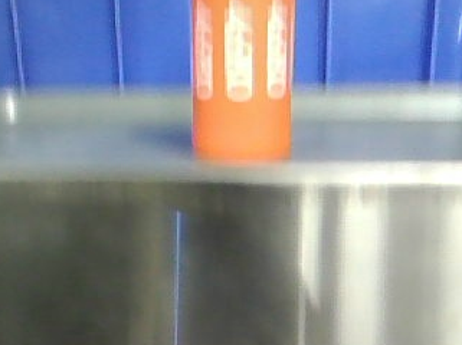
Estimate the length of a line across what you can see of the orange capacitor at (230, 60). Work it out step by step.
Physical size: about 4.3 cm
Endpoints: (193, 60), (292, 60)
Apparent size = 292 - 193 = 99 px
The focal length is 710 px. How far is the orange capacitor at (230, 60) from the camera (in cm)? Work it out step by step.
Distance = focal length * physical size / apparent size = 710 * 4.3 / 99 = 30.8 cm
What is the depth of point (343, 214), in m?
0.225
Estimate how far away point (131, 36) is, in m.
0.472
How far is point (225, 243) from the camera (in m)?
0.230
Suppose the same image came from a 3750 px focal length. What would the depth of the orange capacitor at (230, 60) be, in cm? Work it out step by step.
Distance = focal length * physical size / apparent size = 3750 * 4.3 / 99 = 162.9 cm
